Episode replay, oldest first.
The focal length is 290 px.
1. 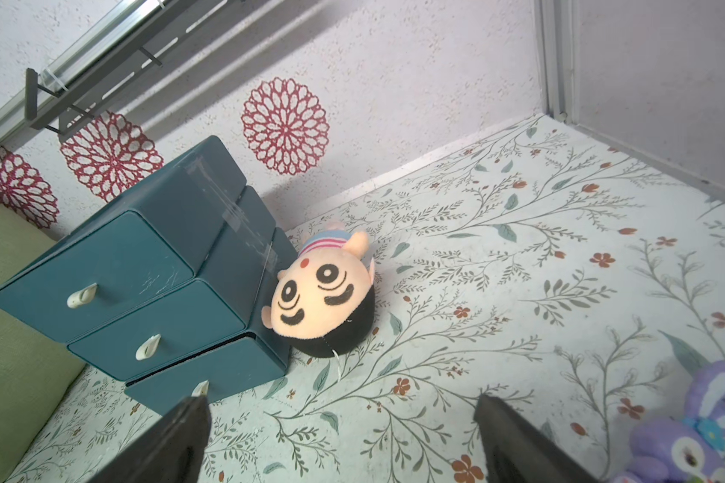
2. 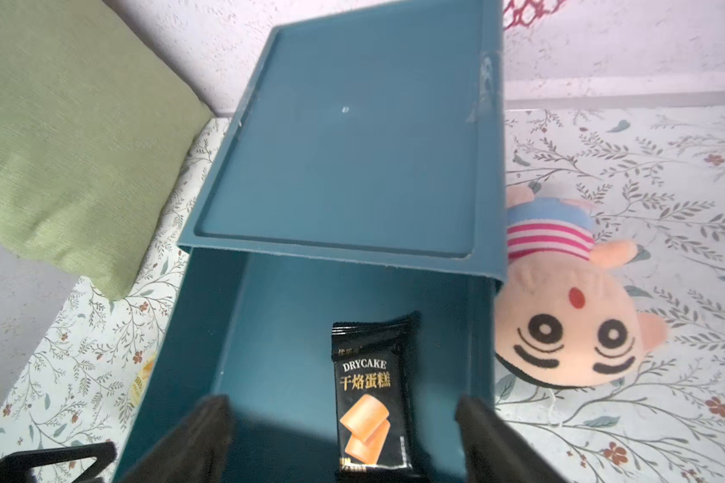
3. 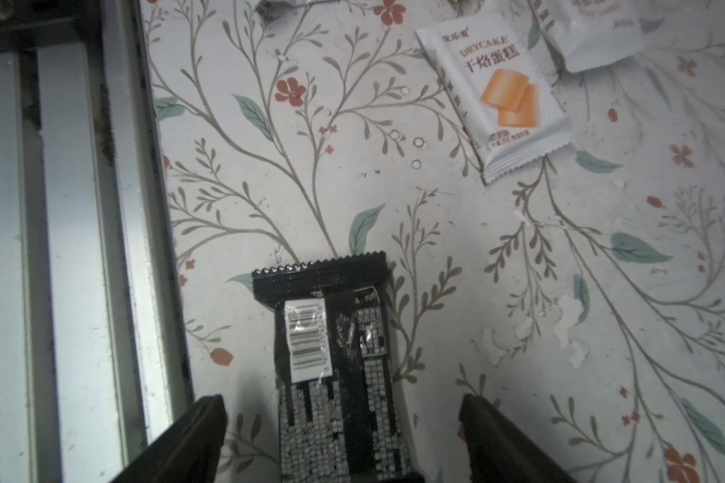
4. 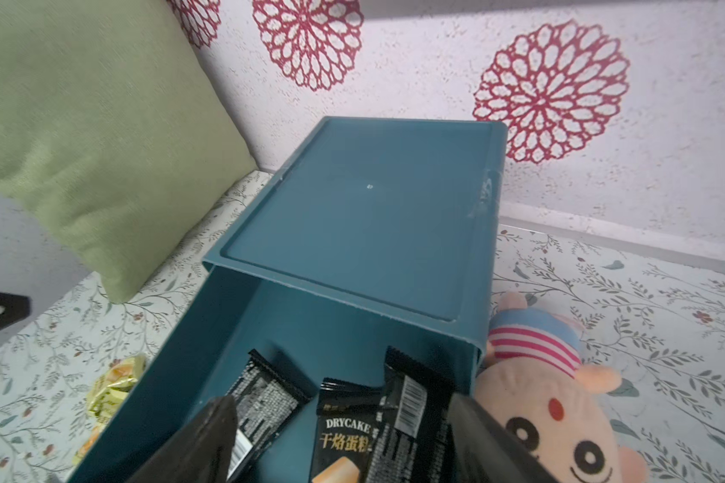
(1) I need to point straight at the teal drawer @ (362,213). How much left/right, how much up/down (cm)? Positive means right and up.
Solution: [1.4, 1.4]
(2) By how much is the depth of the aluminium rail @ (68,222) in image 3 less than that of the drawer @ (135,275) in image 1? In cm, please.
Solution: 13.3
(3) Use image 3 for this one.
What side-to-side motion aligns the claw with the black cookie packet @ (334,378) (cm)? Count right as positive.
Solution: -0.3
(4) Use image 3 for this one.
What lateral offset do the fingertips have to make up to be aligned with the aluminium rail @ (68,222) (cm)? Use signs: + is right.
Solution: -11.9
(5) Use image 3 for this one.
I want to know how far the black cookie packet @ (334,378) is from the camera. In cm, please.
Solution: 10.7
